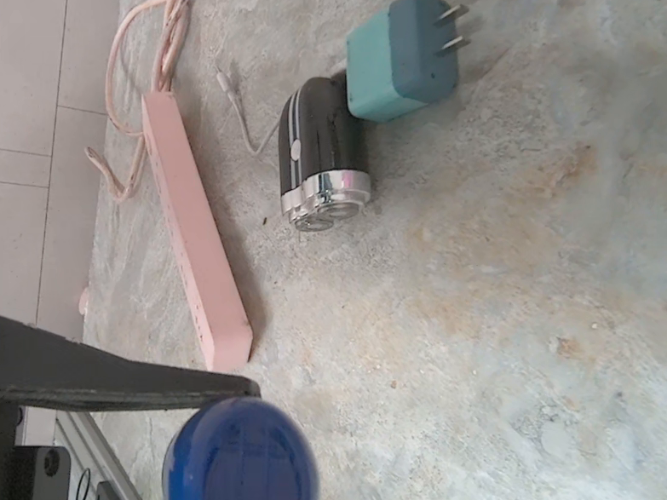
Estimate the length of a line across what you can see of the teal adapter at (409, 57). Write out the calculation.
True size ≈ 5.1 cm
Edges: (347, 54), (456, 60)
Size in the image = √((456 − 347)² + (60 − 54)²) = 109 px
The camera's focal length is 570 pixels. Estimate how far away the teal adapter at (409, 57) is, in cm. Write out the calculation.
Depth = focal length × true size ÷ size in the image = 570 × 5.1 ÷ 109 = 26.7 cm
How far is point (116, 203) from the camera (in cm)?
63.9
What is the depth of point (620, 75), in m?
0.198
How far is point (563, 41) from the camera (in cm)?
21.6
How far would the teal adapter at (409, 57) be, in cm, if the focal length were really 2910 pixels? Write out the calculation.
Depth = focal length × true size ÷ size in the image = 2910 × 5.1 ÷ 109 = 136.2 cm
